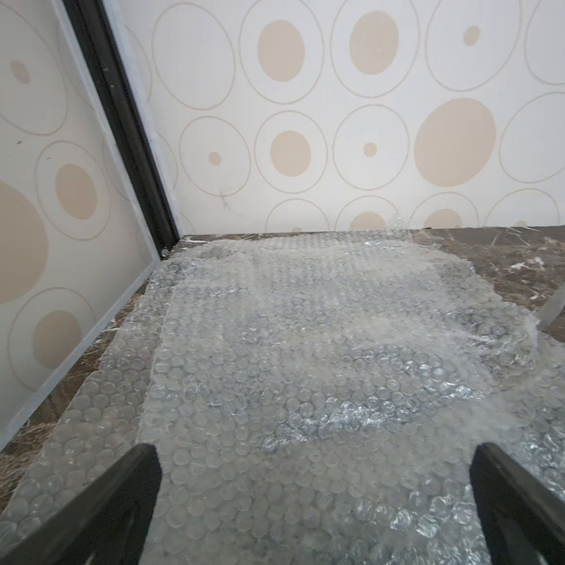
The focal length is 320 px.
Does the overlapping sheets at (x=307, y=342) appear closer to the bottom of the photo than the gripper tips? No.
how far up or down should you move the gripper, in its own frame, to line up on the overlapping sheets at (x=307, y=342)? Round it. The gripper should go 0.09 meters down.
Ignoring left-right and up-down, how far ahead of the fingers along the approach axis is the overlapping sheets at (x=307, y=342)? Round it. Roughly 0.17 meters ahead of the tips.
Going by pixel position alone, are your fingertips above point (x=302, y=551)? Yes.
